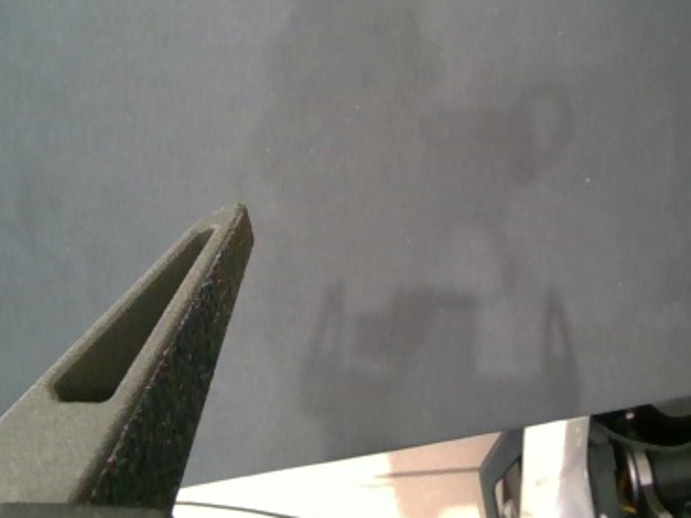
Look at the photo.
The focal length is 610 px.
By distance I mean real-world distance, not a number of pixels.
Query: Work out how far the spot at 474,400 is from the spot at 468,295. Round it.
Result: 5 centimetres
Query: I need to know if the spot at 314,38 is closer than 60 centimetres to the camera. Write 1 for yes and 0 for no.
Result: 1
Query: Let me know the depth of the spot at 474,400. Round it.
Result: 30 centimetres
